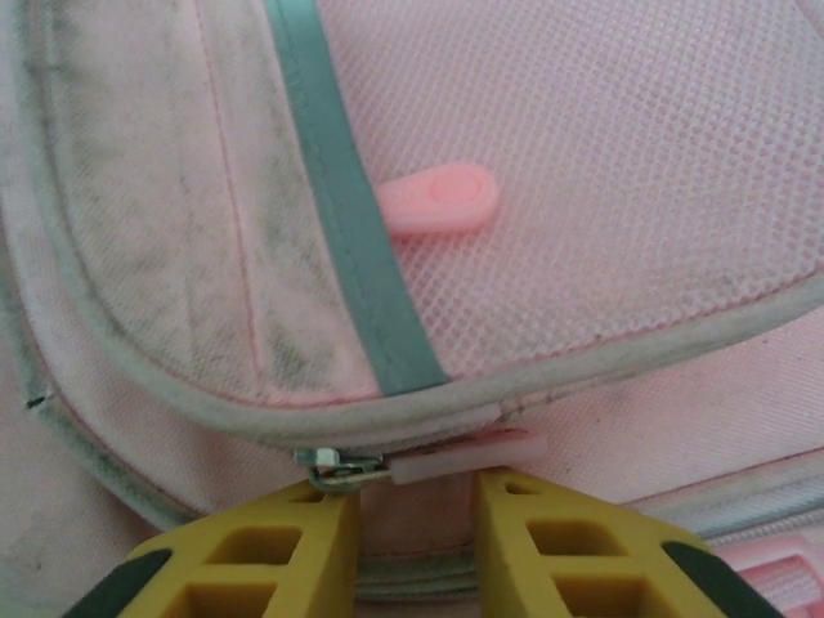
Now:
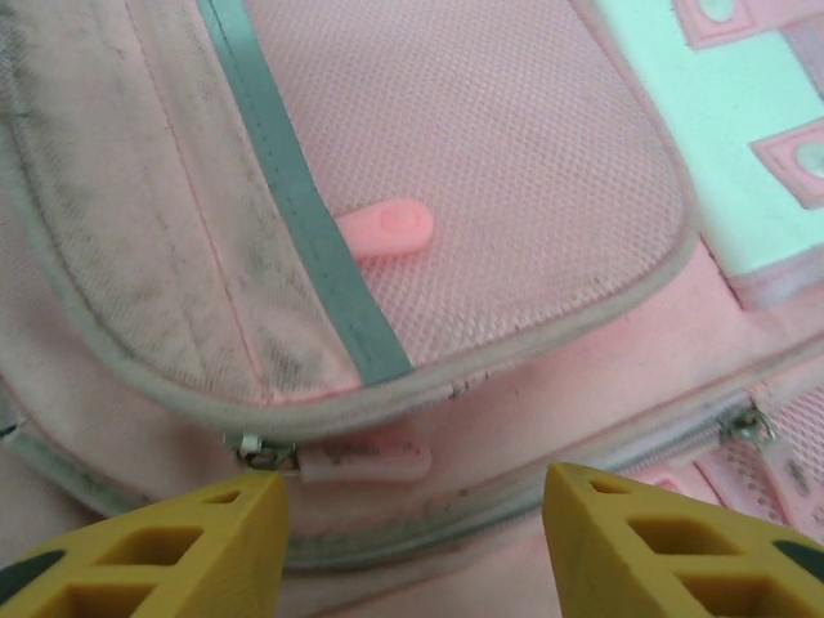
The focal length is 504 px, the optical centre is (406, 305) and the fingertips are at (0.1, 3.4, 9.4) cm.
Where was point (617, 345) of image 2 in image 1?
[742, 375]
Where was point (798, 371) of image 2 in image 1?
out of view
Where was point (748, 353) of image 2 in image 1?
out of view
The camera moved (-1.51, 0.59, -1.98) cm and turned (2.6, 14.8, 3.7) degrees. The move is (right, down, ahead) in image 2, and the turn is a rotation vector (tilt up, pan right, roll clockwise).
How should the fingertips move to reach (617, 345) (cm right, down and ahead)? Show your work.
Same point in image 1: (742, 375)
Lens distortion: small
Corrected for the turn = (742, 375) rotated by (-2.6, -14.8, -3.7) degrees = (584, 373)
Shift in x = 584 - 617 = -33 px
Pixels from centre = 584 - 406 = 178 px
Depth = (focal length * move right - pixels from centre * move ahead) / shift = (504 * (-1.51) - 178 * (-1.98)) / (-33) = (-761.04 - (-352.44)) / (-33) = -408.6 / (-33) = 12.4 cm
Right of the camera = (x - centre x) * depth / focal length = (617 - 406) * 12.4 / 504 = 5.2 cm
Down from the camera = (y - centre y) * depth / focal length = (345 - 305) * 12.4 / 504 = 1.0 cm
Offset = (right, down, depth) - fingertips = (5.2, 1.0, 12.4) - (0.1, 3.4, 9.4) = (5.1, -2.4, 3.0) cm
Between the fingers? no
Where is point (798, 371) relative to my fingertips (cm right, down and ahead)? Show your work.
Same point in image 1: out of view, so can't triangulate
Estimated depth: about 13.6 cm
Right of the camera: about 10.8 cm
Down from the camera: about 1.8 cm
Offset = (right, down, depth) - fingertips = (10.8, 1.8, 13.6) - (0.1, 3.4, 9.4) = (10.7, -1.6, 4.2) cm
Between the fingers? no
